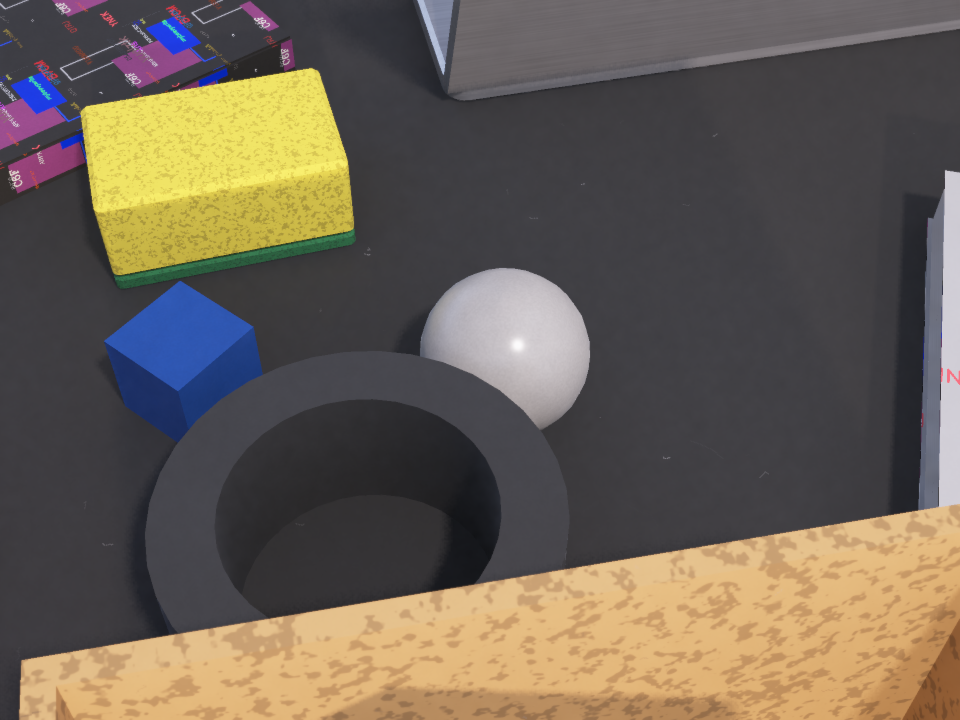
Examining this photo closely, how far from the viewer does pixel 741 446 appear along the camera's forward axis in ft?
1.393

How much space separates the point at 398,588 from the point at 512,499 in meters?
0.058

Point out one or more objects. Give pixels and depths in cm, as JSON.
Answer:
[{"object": "sponge", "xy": [217, 177], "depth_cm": 44.7}, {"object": "ball", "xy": [513, 339], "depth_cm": 38.8}]

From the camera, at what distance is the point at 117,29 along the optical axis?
53.8cm

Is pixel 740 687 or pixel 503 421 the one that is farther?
pixel 503 421

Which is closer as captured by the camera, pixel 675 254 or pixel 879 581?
pixel 879 581

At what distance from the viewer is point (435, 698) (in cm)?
27.4

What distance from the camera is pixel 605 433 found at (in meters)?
0.428

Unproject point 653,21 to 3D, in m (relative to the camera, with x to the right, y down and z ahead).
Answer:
(0.067, -0.130, 0.507)

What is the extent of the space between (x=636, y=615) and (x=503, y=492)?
96mm

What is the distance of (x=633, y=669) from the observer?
281mm

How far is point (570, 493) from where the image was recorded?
0.413 meters

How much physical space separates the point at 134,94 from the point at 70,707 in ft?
1.044

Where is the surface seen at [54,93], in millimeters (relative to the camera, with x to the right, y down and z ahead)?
(-165, -103, 512)

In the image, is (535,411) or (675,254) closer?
(535,411)

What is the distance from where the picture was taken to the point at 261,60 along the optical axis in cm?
53.3

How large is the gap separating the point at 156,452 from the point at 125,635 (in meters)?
0.065

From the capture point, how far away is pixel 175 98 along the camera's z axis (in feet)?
1.554
